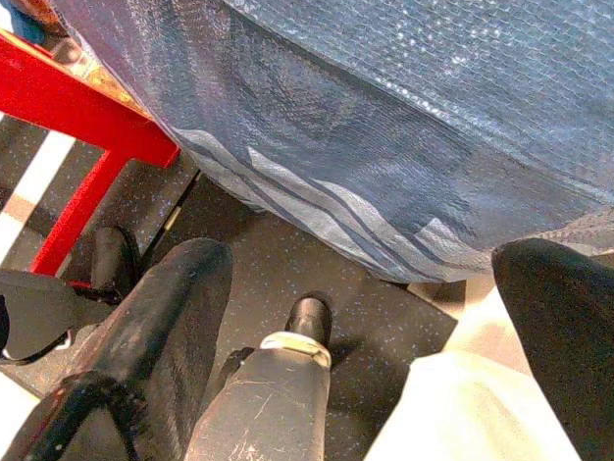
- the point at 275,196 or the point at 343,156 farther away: the point at 275,196
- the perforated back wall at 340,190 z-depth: perforated back wall not visible
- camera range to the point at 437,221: 22.1 cm
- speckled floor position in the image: 320,260
